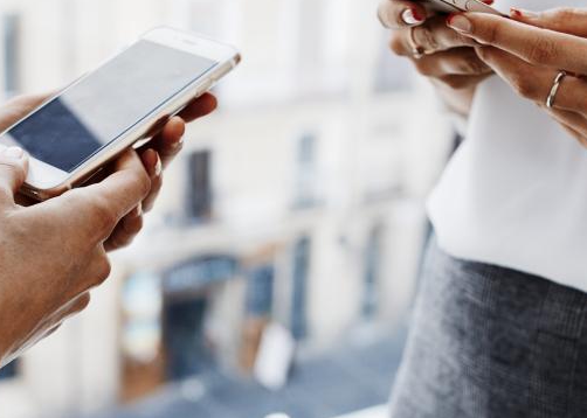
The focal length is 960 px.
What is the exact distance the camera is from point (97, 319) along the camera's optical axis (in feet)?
9.14

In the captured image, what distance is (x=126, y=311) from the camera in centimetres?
285

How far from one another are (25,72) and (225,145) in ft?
2.41

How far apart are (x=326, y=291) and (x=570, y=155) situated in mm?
2393

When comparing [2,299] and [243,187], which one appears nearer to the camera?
[2,299]

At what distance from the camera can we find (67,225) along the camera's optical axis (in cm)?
52

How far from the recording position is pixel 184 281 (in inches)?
118

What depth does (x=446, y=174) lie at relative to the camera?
0.88 meters

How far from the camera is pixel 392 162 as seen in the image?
3356 millimetres

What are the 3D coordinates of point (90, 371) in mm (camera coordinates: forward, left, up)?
(2703, 574, -462)

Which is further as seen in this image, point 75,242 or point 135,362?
point 135,362

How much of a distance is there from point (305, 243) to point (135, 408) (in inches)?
32.3

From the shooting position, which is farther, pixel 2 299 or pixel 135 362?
pixel 135 362

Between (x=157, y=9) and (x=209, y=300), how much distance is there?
907 mm

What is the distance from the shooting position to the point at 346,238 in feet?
10.5

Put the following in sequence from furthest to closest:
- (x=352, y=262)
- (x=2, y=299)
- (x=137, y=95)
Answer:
(x=352, y=262) → (x=137, y=95) → (x=2, y=299)

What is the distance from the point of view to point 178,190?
3.05m

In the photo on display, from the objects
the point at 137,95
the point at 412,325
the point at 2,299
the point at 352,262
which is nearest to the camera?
the point at 2,299

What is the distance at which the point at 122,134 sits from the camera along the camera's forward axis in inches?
26.1

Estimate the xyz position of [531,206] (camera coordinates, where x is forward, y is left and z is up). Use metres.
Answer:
(0.77, -0.19, 0.00)

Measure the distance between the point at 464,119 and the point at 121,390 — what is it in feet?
6.73

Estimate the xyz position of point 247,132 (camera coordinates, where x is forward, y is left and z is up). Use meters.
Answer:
(3.14, 0.15, 0.25)

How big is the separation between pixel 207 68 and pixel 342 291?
2468 millimetres
